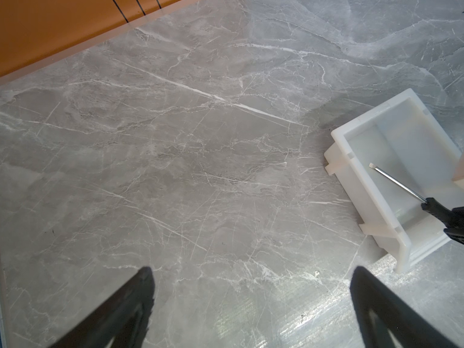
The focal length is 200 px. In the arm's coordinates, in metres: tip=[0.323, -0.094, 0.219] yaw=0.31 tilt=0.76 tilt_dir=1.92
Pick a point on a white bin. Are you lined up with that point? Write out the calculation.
White bin: at (395, 137)
Spot straight below the gripper: (259, 245)
Gap right in the image ≈ 0.210 m
Gap up in the image ≈ 0.143 m
Image right, in the arm's axes = (cos(yaw), sin(yaw)) = (cos(0.31), sin(0.31)) = (0.952, 0.305)
Image up, in the arm's axes = (-sin(yaw), cos(yaw)) = (-0.305, 0.952)
Move = gap right × image right + gap up × image up = 0.210 × (0.952, 0.305) + 0.143 × (-0.305, 0.952) = (0.156, 0.200) m
Target = tip + move = (0.323, -0.094) + (0.156, 0.200) = (0.479, 0.106) m
Distance to move = √(0.156² + 0.200²) = 0.254 m
Lined up (within 0.02 m)? 0.254 ≥ 0.02, so no
